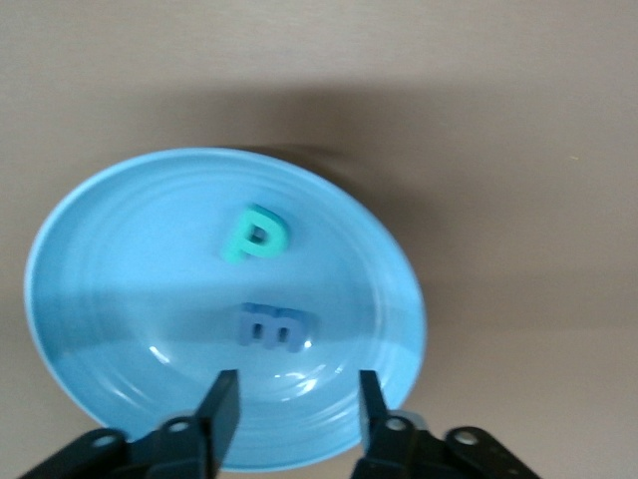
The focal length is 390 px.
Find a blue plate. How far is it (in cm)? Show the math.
Location: (110, 269)
Endpoints: (35, 239), (417, 373)
Span in pixels = √((417 - 35)² + (373 - 239)²) = 405 px
Actual span ≈ 19.2 cm
Distance = focal length · actual span / span in pixels = 390 · 19.2 / 405 = 18.5 cm
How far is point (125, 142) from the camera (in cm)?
17.8
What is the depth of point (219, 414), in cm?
13.1
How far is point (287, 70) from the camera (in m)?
0.165
